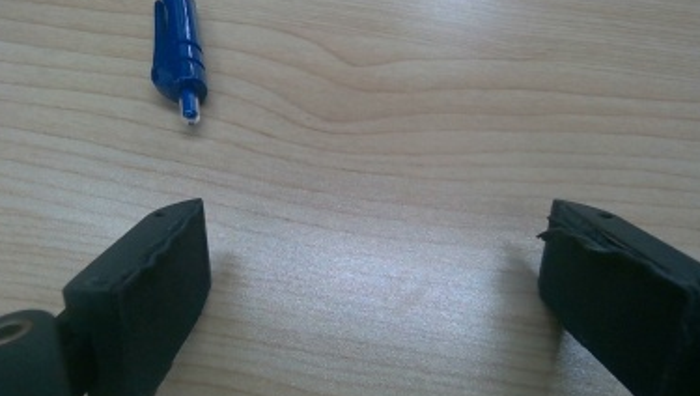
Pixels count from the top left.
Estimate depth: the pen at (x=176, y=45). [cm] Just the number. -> 12.7
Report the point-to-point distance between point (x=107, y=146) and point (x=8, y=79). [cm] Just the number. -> 5.0
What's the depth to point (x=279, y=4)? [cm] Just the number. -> 15.1
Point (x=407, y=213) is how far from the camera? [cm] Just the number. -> 11.2
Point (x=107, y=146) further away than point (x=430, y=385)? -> yes
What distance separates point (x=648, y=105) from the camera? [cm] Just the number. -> 13.2
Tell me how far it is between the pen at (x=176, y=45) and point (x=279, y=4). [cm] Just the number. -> 4.5
